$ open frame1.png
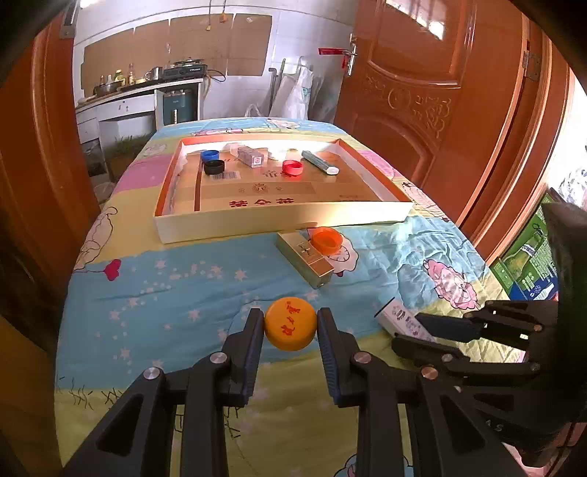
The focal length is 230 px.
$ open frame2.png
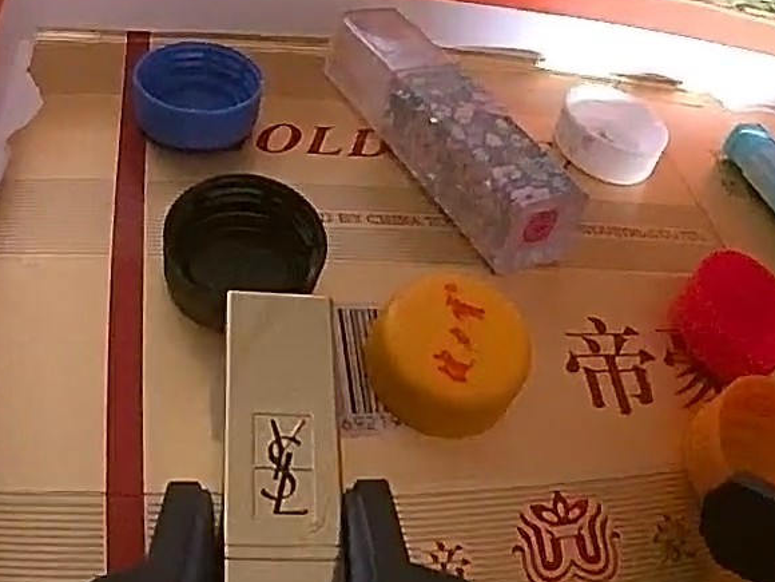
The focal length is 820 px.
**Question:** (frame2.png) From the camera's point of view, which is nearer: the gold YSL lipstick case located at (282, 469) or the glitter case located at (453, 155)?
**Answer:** gold YSL lipstick case

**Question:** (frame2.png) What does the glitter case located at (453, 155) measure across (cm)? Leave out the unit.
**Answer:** 2.6

